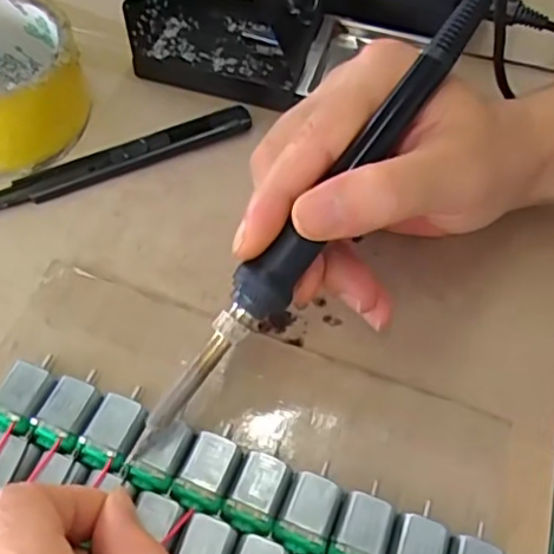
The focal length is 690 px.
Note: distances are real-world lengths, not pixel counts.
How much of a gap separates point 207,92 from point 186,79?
0.013 meters

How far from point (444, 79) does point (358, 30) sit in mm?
150

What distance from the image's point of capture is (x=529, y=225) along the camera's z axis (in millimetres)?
330

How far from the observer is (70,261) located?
1.013 feet

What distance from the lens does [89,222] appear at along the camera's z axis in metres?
0.320

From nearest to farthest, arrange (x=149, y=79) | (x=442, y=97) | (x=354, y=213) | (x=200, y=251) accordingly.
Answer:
(x=354, y=213) < (x=442, y=97) < (x=200, y=251) < (x=149, y=79)

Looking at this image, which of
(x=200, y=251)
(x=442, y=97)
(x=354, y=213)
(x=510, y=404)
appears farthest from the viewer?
(x=200, y=251)

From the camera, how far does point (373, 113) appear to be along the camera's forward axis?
0.251 metres

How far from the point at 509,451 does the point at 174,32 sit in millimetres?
287

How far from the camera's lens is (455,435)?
27.7cm

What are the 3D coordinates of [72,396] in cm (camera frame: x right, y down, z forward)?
(-7.8, 4.5, 26.2)

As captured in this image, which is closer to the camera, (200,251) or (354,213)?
(354,213)

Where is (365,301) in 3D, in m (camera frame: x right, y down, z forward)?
(0.034, 0.010, 0.268)

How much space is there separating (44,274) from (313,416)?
134 mm

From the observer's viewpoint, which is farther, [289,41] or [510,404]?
[289,41]

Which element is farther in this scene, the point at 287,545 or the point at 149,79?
the point at 149,79

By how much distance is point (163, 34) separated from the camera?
15.43 inches

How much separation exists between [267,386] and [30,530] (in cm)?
13.0

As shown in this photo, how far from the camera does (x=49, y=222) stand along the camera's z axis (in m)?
0.317

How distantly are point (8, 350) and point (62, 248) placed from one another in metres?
0.053

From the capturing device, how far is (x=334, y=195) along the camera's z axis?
229 mm

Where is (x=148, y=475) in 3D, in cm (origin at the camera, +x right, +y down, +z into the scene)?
(-4.6, 7.1, 24.7)

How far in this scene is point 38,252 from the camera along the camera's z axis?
1.015 feet
